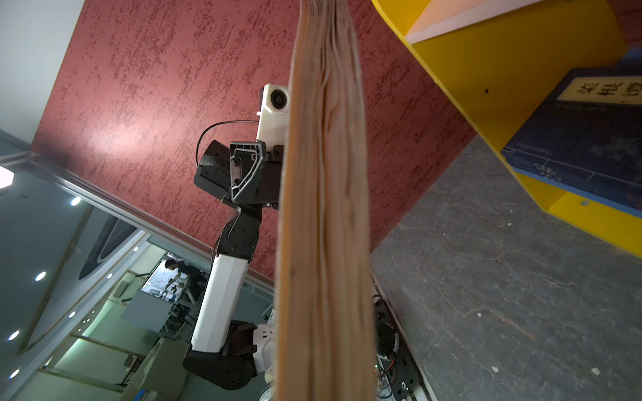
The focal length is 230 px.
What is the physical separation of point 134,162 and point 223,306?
49.6 centimetres

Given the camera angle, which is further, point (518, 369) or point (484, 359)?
point (484, 359)

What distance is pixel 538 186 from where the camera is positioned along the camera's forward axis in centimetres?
39.1

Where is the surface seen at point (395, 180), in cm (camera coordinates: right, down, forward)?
(25.4, -4.4, 73.6)

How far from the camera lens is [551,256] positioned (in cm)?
38.4

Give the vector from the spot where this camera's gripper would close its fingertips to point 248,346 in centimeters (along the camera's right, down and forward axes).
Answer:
(-2.4, 0.1, -1.3)

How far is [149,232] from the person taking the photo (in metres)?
0.666

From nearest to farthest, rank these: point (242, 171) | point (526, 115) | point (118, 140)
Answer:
point (242, 171)
point (526, 115)
point (118, 140)

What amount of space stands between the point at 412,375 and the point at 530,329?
455mm

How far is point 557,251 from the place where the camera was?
14.98 inches

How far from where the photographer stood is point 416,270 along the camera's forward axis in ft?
1.910

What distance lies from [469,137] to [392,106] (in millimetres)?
284

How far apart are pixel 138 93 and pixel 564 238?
3.072 ft

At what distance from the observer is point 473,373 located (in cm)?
38.6

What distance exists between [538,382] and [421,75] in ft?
2.112

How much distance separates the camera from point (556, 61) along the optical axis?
1.032 feet

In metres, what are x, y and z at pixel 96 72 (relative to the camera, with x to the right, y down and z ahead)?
(-0.529, -0.274, 0.540)

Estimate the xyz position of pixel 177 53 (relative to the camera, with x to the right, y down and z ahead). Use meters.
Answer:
(-0.338, -0.320, 0.546)

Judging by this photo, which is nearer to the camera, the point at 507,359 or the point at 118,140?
the point at 507,359

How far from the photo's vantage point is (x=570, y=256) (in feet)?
1.194

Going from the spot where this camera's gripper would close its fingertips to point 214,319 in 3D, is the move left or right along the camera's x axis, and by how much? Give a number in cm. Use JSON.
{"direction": "left", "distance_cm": 17.0}

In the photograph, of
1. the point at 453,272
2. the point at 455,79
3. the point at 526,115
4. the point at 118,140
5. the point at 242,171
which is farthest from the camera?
the point at 118,140

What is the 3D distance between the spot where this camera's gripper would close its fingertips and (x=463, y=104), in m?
0.353

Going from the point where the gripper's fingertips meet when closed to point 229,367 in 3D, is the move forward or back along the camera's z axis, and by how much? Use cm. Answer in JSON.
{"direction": "back", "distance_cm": 2.6}

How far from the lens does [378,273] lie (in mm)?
687

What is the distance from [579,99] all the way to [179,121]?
2.540ft

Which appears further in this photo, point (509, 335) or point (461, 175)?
point (461, 175)
